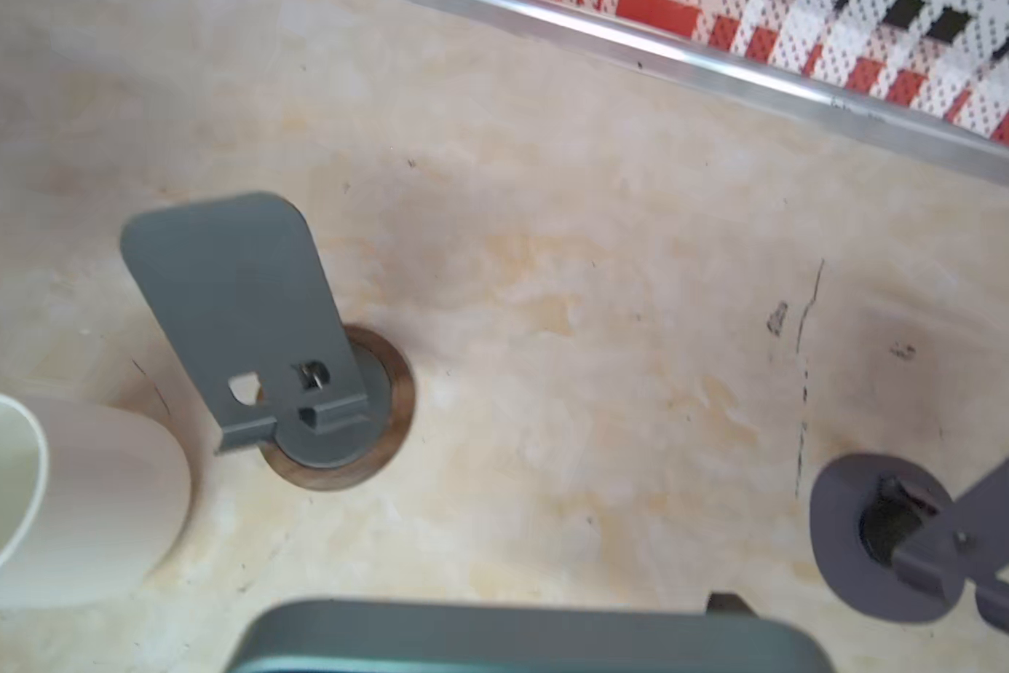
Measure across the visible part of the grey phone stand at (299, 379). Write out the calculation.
Real size ≈ 15.5 cm
Opposite edges: (210, 201), (351, 484)
Size in pixels = √((351 − 210)² + (484 − 201)²) = 316 px
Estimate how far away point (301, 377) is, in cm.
22.9
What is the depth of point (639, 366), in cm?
30.1
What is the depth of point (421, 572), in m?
0.27
